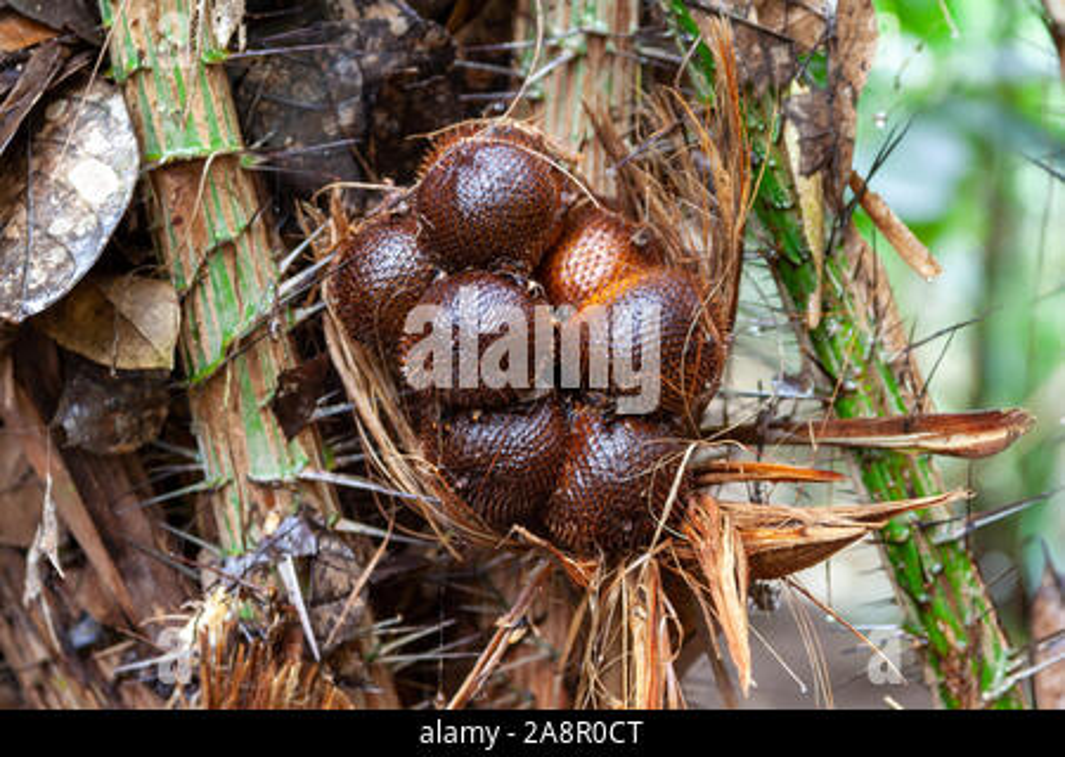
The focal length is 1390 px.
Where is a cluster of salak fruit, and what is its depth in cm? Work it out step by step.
Position in the image: (524, 266)
Endpoints: (429, 157), (652, 535)
Span in pixels = √((652 - 429)² + (535 - 157)²) = 439 px
Physical span ≈ 16.3 cm
Distance = focal length · physical span / span in pixels = 1390 · 16.3 / 439 = 51.6 cm
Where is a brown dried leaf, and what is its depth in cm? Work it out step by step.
Position in the image: (902, 431)
Endpoints: (730, 436), (1030, 426)
Span in pixels = √((1030 - 730)² + (436 - 426)²) = 300 px
Physical span ≈ 11.4 cm
Distance = focal length · physical span / span in pixels = 1390 · 11.4 / 300 = 52.8 cm
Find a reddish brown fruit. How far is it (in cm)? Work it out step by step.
Position in the image: (652, 334)
Endpoints: (595, 294), (708, 382)
Span in pixels = √((708 - 595)² + (382 - 294)²) = 143 px
Physical span ≈ 5.2 cm
Distance = focal length · physical span / span in pixels = 1390 · 5.2 / 143 = 50.5 cm
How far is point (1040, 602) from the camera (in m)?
0.62
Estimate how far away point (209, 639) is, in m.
0.55
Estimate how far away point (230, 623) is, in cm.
55.7
